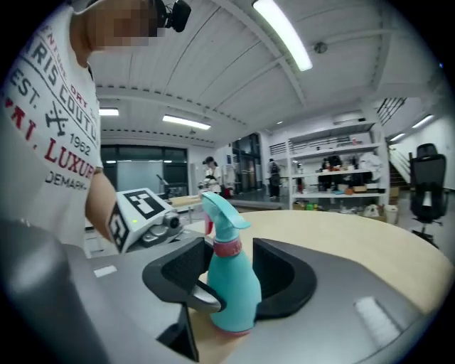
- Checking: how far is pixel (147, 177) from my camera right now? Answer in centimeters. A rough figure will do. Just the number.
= 329
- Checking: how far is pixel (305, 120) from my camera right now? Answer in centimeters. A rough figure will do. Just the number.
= 515
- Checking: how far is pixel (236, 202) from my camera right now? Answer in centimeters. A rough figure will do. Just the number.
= 371
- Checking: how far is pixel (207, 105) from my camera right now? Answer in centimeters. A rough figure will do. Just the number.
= 216
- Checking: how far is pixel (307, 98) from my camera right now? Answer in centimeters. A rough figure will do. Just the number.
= 180
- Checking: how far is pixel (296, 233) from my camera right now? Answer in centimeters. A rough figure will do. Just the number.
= 37
